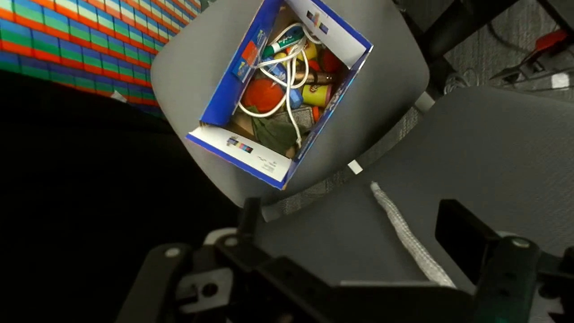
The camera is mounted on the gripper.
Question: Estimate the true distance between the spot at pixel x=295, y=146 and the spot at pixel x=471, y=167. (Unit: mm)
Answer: ~353 millimetres

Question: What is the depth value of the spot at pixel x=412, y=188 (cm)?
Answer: ~39.6 centimetres

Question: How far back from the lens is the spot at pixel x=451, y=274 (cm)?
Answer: ~27.5 centimetres

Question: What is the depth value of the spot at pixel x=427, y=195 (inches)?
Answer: ~14.6 inches

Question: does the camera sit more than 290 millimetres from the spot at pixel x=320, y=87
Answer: yep

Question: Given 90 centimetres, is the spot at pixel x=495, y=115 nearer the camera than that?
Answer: yep

